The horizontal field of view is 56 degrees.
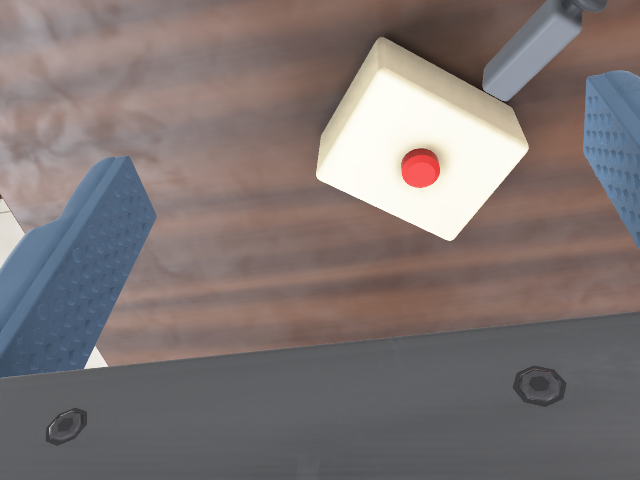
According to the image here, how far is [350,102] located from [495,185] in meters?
0.099

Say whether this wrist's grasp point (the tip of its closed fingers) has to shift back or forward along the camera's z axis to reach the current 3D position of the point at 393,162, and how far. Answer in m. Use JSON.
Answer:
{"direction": "forward", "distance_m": 0.204}

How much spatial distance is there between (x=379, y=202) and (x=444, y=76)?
8.5 cm

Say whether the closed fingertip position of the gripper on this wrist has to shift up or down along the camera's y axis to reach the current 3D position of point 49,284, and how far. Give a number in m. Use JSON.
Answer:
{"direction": "down", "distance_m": 0.030}

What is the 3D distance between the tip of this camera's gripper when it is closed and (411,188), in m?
0.219

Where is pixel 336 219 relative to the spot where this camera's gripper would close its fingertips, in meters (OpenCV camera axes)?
(0.005, 0.006, 0.299)

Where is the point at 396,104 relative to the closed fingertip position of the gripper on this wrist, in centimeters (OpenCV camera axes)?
(3.5, -5.3, 18.2)

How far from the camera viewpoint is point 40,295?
11.3 centimetres

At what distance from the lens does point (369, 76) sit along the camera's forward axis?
1.109 feet

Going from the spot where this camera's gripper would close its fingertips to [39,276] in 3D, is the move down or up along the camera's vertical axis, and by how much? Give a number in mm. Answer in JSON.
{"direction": "down", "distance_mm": 29}

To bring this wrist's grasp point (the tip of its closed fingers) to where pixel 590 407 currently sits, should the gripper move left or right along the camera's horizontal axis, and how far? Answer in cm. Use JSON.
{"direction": "right", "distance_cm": 1.7}

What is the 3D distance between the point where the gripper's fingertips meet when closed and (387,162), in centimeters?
20.8

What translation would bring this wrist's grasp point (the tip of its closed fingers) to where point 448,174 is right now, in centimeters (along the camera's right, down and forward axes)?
(6.9, -1.7, 20.6)

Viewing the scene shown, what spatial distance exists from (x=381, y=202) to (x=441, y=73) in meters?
0.085

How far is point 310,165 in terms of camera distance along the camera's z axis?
1.388ft

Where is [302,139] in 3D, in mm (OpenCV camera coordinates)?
(-12, -68, 411)

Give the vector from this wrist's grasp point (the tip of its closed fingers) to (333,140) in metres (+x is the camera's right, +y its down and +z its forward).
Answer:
(0.001, -0.037, 0.207)

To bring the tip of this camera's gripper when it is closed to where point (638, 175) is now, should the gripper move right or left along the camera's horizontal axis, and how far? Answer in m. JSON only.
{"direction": "right", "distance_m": 0.051}

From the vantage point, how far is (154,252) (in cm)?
48.0

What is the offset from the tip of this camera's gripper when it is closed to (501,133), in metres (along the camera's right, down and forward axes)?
(0.095, -0.038, 0.190)
